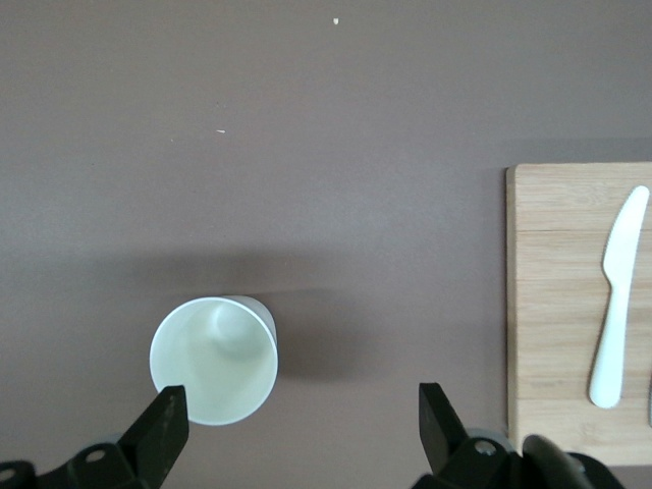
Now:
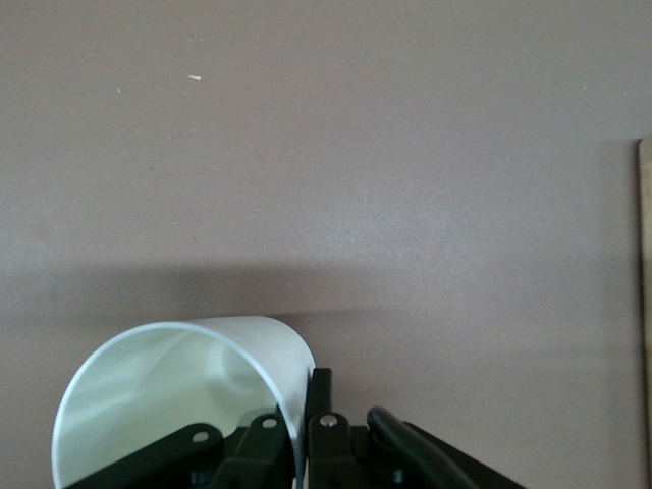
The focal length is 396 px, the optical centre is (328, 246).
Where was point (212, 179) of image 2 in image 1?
[235, 198]
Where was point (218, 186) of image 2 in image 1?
[239, 202]
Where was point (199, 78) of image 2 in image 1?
[223, 132]
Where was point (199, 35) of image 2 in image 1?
[222, 102]
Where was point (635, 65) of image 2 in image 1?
[506, 118]
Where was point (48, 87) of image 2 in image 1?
[126, 139]
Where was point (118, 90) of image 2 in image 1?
[171, 140]
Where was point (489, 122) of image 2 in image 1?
[412, 157]
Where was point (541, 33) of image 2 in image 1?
[446, 97]
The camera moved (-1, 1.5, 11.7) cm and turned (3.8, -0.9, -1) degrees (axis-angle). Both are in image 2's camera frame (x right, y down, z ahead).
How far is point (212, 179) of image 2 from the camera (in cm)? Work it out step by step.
Match in image 1: (235, 198)
Lens distortion: small
Without the rotation = (235, 198) rotated by (-3.8, 0.9, 1) degrees = (243, 223)
Parallax in y = 223 - 179 = 44 px
Pixels from centre = 223 - 246 = -23 px
Depth = (focal length * move down - pixels from centre * move ahead) / parallax = (396 * 1.5 - (-23) * 11.7) / 44 = (594 - (-269.1)) / 44 = 863.1 / 44 = 19.6 cm
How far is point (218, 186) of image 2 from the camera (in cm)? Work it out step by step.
Match in image 1: (239, 202)
Lens distortion: small
Without the rotation = (239, 202) rotated by (-3.8, 0.9, 1) degrees = (247, 227)
Parallax in y = 227 - 186 = 41 px
Pixels from centre = 227 - 246 = -19 px
Depth = (focal length * move down - pixels from centre * move ahead) / parallax = (396 * 1.5 - (-19) * 11.7) / 41 = (594 - (-222.3)) / 41 = 816.3 / 41 = 19.9 cm
